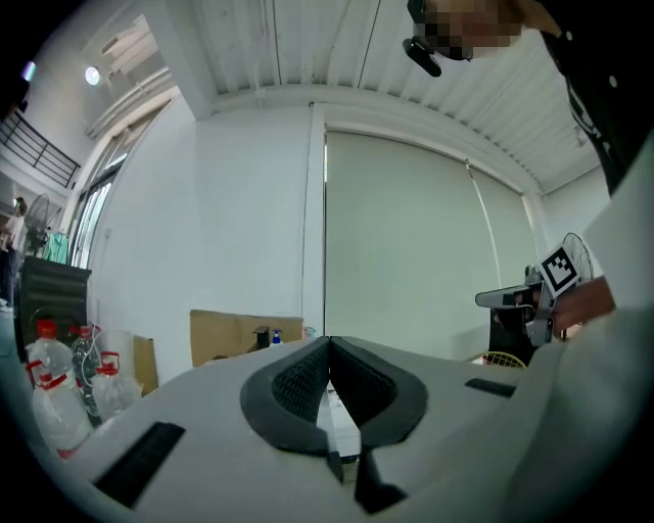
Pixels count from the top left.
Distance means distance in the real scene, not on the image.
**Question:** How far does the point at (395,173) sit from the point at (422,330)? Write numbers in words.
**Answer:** One hundred twenty-six centimetres.

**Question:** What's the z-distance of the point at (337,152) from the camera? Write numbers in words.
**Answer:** One hundred fourteen centimetres.

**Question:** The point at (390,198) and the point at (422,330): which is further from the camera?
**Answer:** The point at (390,198).

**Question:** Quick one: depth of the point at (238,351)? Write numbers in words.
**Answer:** Sixty centimetres.

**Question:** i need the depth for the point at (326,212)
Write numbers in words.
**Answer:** One hundred three centimetres.

